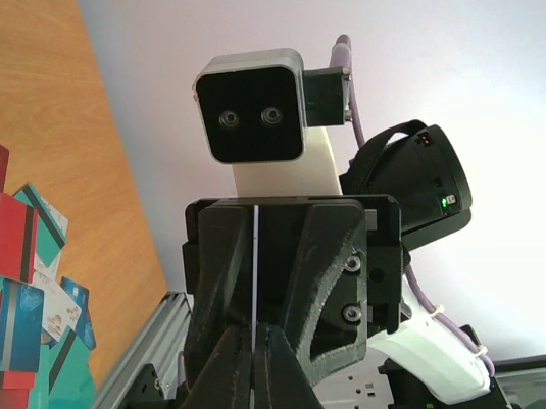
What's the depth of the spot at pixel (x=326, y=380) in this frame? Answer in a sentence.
The estimated depth of the spot at pixel (x=326, y=380) from the camera is 45.1 cm.
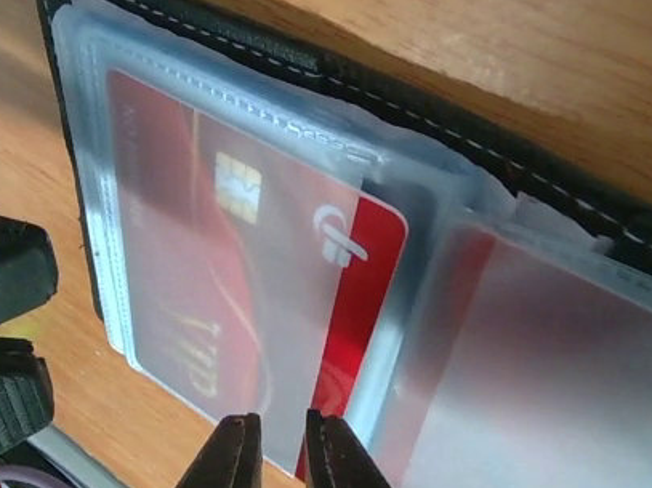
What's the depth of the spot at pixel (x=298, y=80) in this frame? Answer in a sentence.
The estimated depth of the spot at pixel (x=298, y=80) from the camera is 8.5 cm.
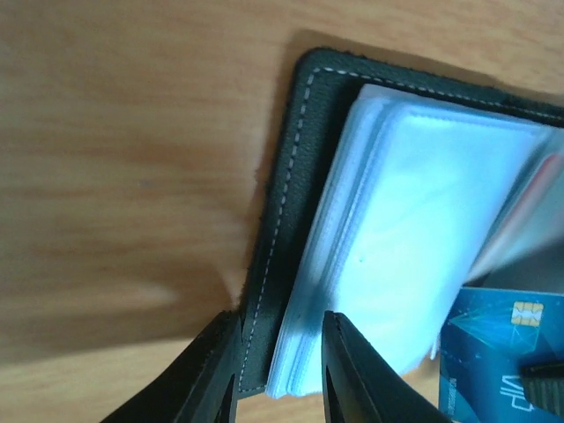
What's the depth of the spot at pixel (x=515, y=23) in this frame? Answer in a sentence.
The estimated depth of the spot at pixel (x=515, y=23) from the camera is 8.4 cm.
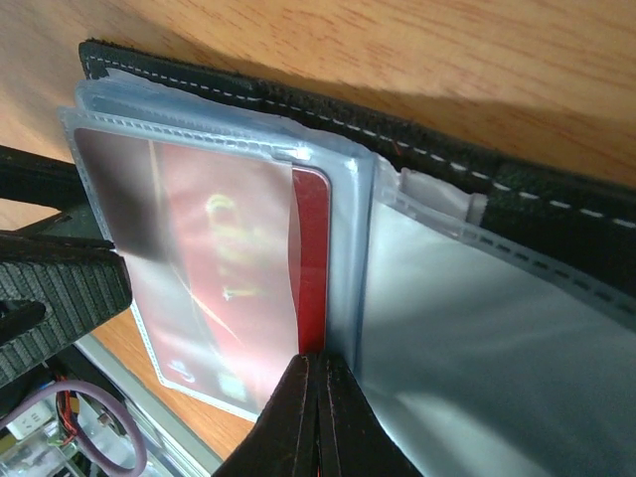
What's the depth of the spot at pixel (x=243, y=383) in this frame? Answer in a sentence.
The estimated depth of the spot at pixel (x=243, y=383) from the camera is 10.9 cm.
